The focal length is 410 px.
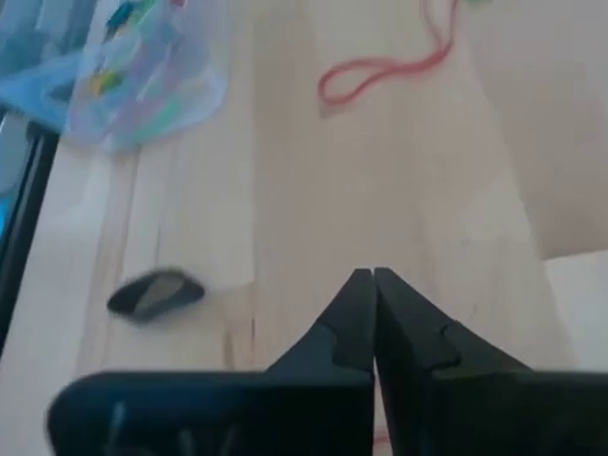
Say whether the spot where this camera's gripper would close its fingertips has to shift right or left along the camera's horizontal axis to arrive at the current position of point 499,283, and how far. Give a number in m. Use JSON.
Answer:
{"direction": "right", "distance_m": 0.069}

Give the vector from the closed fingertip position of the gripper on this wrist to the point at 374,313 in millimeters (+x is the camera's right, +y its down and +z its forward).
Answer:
(-3, -1, -27)

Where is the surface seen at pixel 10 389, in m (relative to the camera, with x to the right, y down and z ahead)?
(-0.177, 0.098, 0.258)

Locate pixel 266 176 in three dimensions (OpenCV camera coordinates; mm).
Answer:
(-22, -31, 251)

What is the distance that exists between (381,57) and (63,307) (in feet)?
0.84

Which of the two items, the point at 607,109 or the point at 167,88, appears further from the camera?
the point at 167,88

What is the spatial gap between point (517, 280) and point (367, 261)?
68mm

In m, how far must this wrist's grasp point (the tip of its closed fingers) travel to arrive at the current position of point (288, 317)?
0.10

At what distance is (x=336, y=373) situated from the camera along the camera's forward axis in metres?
0.06

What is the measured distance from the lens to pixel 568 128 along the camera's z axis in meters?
0.19

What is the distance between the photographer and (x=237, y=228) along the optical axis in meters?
0.24

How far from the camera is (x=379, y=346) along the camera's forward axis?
86 mm

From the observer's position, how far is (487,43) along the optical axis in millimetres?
230

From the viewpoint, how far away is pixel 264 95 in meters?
0.28

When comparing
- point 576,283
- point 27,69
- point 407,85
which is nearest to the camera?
point 576,283

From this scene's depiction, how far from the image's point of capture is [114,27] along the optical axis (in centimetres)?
34.7

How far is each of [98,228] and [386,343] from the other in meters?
0.26

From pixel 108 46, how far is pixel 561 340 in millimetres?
279

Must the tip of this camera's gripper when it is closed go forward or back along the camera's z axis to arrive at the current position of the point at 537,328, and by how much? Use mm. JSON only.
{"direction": "forward", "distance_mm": 54}

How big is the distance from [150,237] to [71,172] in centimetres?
11.5

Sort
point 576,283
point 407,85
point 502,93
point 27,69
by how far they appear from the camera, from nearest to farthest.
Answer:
1. point 576,283
2. point 502,93
3. point 407,85
4. point 27,69

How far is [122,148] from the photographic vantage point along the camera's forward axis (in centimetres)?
31.8

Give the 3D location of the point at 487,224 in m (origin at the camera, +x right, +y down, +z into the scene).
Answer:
(0.086, -0.002, 0.188)

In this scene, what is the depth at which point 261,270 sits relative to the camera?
0.738ft

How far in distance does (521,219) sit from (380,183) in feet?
0.24

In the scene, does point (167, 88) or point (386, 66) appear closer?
point (386, 66)

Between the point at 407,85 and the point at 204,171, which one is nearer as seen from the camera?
the point at 407,85
